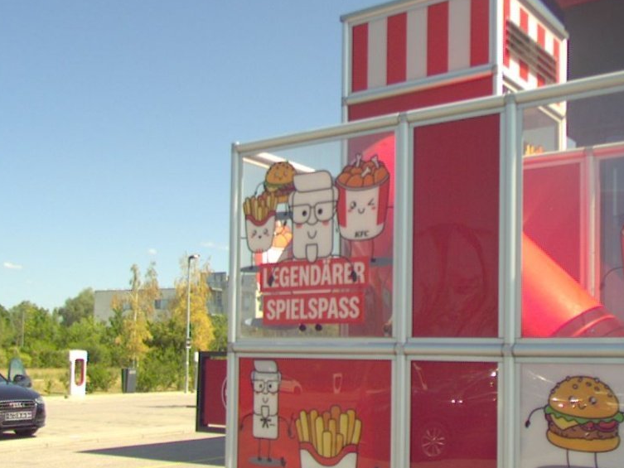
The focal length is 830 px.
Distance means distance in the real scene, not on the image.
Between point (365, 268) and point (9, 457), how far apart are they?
8886 mm

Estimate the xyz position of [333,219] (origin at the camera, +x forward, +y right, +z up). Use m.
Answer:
(4.71, 0.13, 0.07)

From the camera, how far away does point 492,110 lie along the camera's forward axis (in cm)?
416

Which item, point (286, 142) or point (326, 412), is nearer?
point (326, 412)

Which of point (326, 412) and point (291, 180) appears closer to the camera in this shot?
point (326, 412)

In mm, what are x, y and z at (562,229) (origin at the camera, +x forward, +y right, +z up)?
(3967, 1195, 20)

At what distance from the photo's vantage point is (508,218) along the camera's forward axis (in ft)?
13.1

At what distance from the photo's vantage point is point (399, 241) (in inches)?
173

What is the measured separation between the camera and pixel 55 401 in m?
31.2

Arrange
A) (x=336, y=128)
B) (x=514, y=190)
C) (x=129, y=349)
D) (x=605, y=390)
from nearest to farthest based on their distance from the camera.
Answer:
(x=605, y=390), (x=514, y=190), (x=336, y=128), (x=129, y=349)

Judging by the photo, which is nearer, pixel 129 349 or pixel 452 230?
pixel 452 230

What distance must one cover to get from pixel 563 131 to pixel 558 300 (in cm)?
80

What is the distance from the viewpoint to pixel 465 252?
165 inches

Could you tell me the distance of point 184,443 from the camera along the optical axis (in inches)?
531

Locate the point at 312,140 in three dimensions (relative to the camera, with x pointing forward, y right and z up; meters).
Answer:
(4.84, 0.00, 0.52)

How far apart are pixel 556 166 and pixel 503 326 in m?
0.79

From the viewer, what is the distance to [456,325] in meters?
4.15

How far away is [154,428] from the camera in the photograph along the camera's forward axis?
54.6 ft

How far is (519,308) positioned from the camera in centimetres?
391

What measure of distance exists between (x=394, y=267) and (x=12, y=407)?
11.0m

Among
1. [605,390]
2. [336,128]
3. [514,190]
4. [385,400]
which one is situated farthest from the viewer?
[336,128]

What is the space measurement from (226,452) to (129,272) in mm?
54432

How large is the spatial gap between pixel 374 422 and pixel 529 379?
0.87m
